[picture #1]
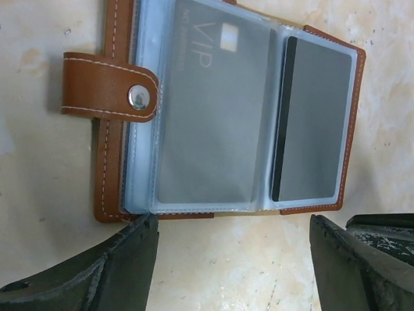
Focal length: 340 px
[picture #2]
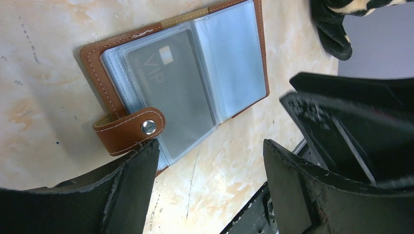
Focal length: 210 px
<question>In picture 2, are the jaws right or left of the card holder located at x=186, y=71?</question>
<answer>Right</answer>
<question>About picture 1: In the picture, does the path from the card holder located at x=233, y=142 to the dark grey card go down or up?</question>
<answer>Up</answer>
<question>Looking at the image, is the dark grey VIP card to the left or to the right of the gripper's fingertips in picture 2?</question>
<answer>Left</answer>
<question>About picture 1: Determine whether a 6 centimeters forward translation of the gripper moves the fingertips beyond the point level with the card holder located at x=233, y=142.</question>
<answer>Yes</answer>
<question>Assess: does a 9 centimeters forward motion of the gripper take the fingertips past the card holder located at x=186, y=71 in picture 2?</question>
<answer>Yes</answer>
